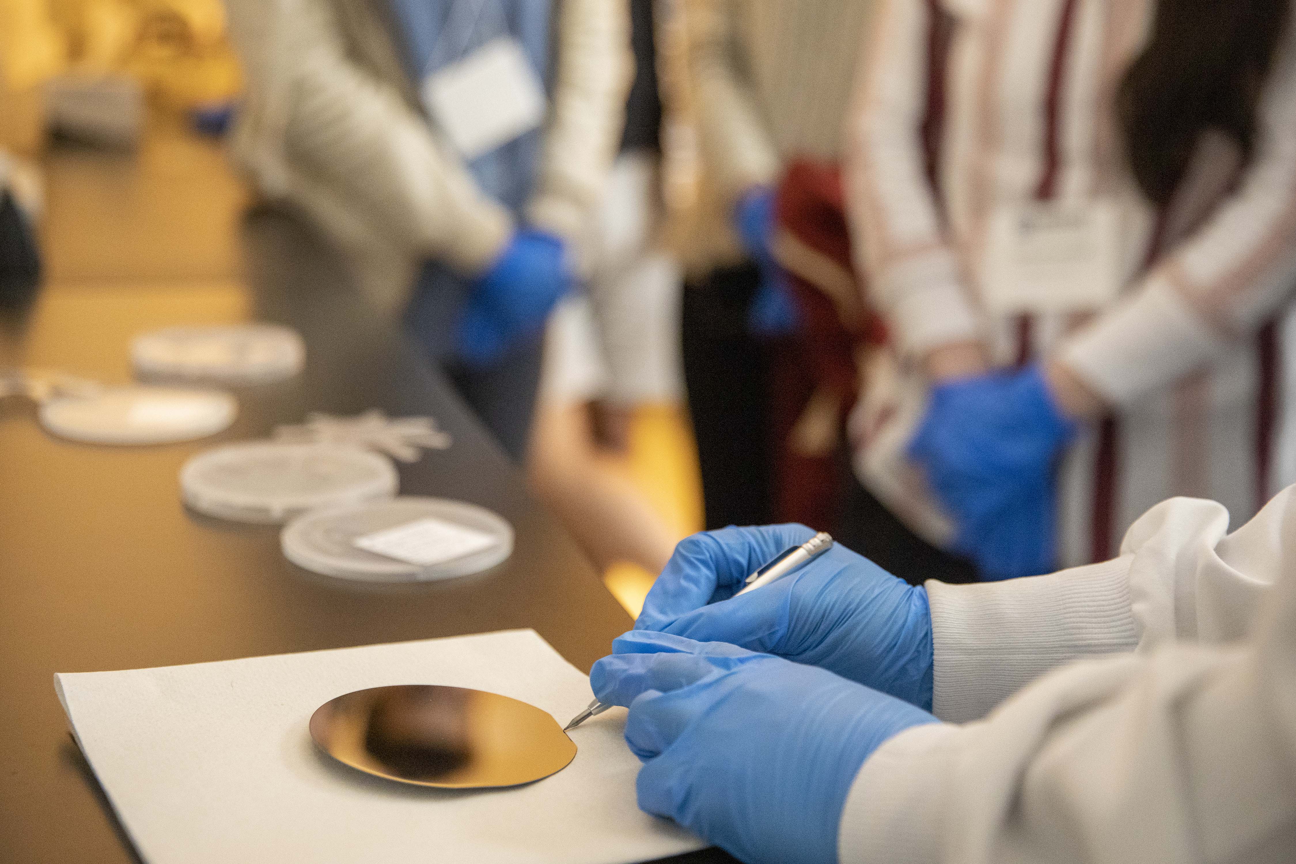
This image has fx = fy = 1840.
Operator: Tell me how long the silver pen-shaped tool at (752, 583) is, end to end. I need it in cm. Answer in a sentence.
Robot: The span of the silver pen-shaped tool at (752, 583) along its longest direction is 14.7 cm.
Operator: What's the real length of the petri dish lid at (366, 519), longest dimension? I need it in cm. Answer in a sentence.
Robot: The overall length of the petri dish lid at (366, 519) works out to 11.6 cm.
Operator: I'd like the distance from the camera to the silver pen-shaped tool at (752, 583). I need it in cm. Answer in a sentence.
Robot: The camera sees the silver pen-shaped tool at (752, 583) at a depth of 81.3 cm.
